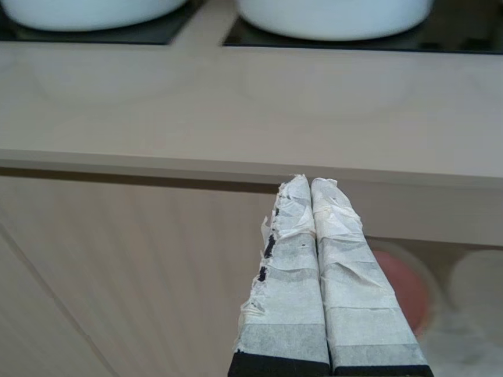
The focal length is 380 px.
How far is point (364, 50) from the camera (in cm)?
55.4
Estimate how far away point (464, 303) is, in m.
0.745
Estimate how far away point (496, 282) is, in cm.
78.2
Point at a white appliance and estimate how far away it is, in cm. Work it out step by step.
Position in the image: (310, 19)
Endpoints: (245, 20), (423, 20)
Apparent span = 423 - 245 = 178 px
Actual span ~ 27.9 cm
Distance = focal length * actual span / apparent span = 380 * 27.9 / 178 = 59.6 cm
